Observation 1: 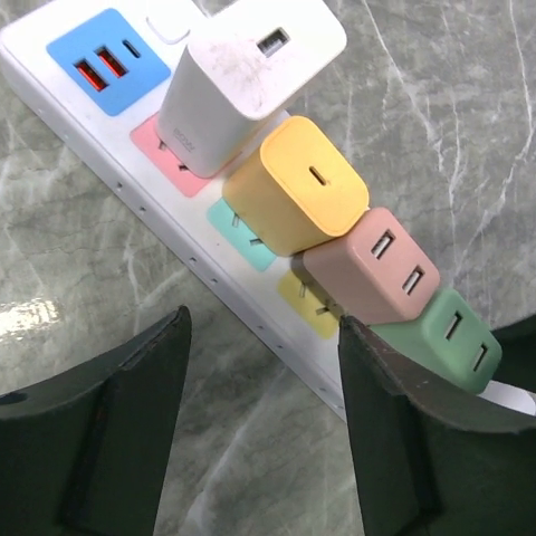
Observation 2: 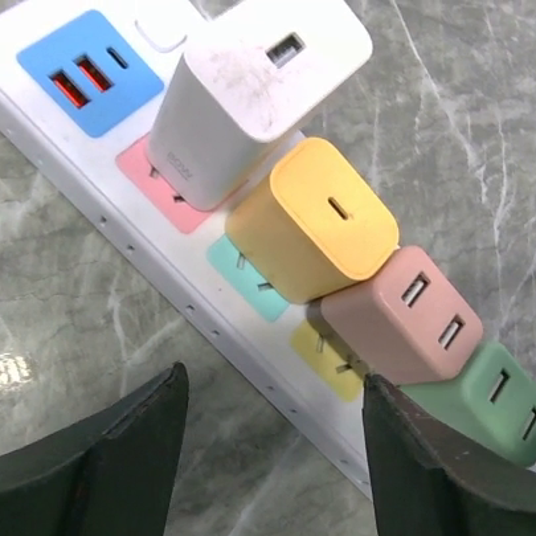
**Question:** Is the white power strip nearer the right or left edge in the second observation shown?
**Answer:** left

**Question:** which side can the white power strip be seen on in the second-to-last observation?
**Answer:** left

